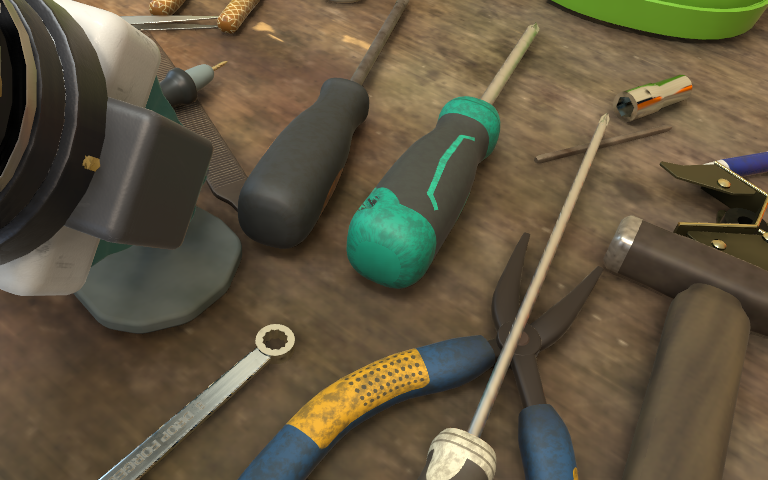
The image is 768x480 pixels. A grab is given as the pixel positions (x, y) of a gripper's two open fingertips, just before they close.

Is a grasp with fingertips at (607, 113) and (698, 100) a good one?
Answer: Yes

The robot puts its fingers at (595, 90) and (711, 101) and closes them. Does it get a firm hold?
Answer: Yes

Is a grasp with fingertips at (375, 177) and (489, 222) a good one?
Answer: Yes

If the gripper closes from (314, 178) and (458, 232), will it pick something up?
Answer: No

